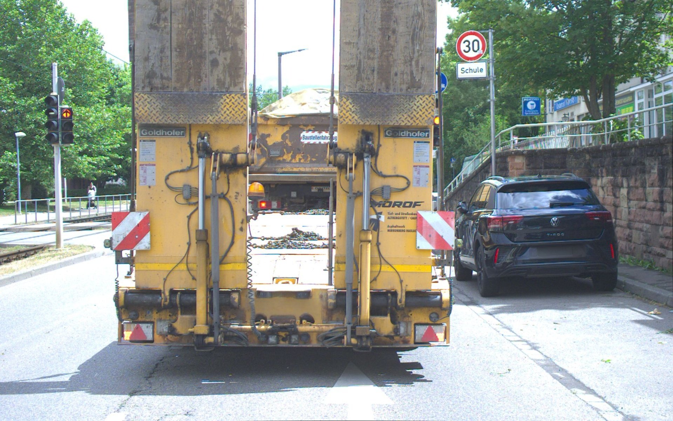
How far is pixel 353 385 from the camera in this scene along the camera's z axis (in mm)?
9106

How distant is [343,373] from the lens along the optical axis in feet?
31.9

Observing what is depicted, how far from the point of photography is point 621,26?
2667cm

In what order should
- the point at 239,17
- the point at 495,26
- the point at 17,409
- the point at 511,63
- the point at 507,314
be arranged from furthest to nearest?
the point at 495,26
the point at 511,63
the point at 507,314
the point at 239,17
the point at 17,409

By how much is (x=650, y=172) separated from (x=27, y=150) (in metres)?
51.7

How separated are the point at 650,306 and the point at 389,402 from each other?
263 inches

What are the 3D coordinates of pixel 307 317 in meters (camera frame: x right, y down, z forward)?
(-0.20, 0.85, 9.26)

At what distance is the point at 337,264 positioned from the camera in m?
9.99

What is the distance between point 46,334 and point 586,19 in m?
17.4

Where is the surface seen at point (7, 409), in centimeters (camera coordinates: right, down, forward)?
(-220, 136, 809)

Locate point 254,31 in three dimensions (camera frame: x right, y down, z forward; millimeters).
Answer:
(-588, -1281, 8852)

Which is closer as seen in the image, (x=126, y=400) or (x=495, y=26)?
(x=126, y=400)

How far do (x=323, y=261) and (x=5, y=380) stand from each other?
2858 millimetres

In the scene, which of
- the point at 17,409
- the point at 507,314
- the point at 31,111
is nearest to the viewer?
the point at 17,409

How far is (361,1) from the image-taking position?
881 centimetres

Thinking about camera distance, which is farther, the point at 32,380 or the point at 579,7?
the point at 579,7

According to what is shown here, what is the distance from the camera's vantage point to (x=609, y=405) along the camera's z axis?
835cm

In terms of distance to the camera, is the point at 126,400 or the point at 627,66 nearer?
the point at 126,400

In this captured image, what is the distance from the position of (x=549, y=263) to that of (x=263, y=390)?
22.9 feet

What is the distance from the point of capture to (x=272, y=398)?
8.54 m

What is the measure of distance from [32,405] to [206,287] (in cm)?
153

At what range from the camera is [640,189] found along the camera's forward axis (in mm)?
18364

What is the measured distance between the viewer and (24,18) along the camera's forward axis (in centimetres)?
6556
